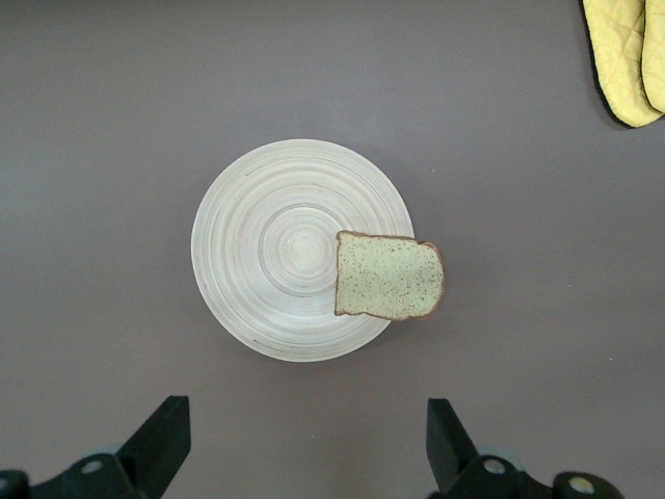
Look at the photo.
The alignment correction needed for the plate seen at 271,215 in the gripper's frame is 7.9 cm left and 8.0 cm up.
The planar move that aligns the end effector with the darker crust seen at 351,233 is 3.1 cm right and 5.7 cm up.
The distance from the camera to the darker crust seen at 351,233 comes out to 54.3 cm.
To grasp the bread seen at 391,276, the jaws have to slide right.
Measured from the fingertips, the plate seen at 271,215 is 41.6 cm away.
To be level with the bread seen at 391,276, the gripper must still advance 36.0 cm.
